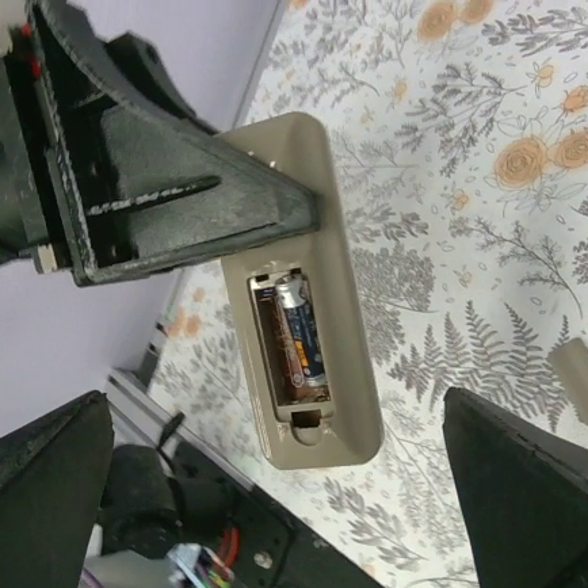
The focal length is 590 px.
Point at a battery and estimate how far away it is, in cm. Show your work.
Location: (293, 285)
Opposite edges: (287, 275), (314, 387)
Span in pixels = √((314 - 287)² + (387 - 275)²) = 115 px
Physical span ≈ 4.2 cm
Depth = focal length · physical span / span in pixels = 590 · 4.2 / 115 = 21.5 cm
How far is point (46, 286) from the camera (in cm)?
72.7
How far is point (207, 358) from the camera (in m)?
0.66
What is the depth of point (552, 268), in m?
0.40
